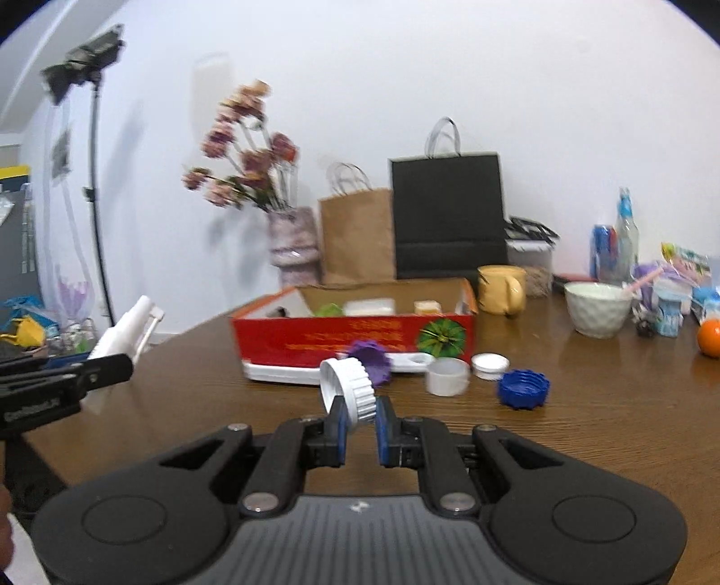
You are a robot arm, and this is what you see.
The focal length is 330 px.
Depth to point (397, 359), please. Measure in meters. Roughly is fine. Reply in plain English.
The distance between the lens and point (397, 359) is 0.39 m.
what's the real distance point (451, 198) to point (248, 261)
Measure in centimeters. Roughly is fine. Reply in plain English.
Measured in 3D, the distance from point (451, 198) to point (248, 261) is 67 cm.
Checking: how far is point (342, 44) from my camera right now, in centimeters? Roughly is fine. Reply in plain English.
Looking through the camera, point (342, 44) is about 71 cm away.
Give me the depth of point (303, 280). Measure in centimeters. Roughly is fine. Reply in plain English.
Point (303, 280) has a depth from the camera of 87 cm.
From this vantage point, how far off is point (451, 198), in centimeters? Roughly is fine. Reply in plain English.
Point (451, 198) sits 68 cm from the camera.
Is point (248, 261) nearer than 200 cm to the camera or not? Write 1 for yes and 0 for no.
1
